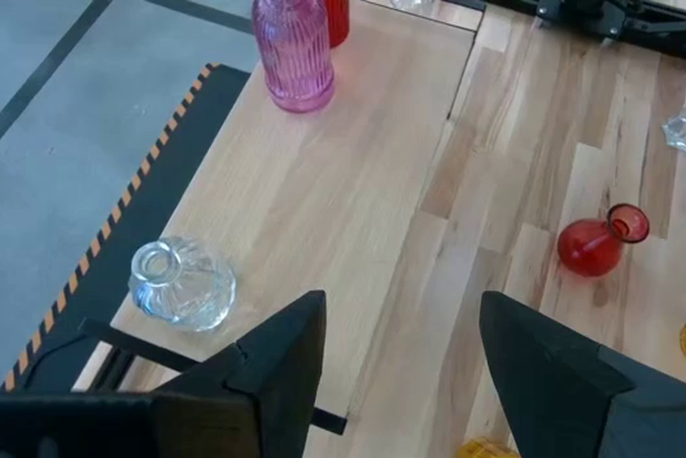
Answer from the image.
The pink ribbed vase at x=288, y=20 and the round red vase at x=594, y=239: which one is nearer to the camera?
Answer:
The pink ribbed vase.
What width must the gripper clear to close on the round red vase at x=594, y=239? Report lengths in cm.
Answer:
5.7 cm.
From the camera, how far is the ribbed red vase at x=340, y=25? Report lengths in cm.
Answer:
41.0 cm.
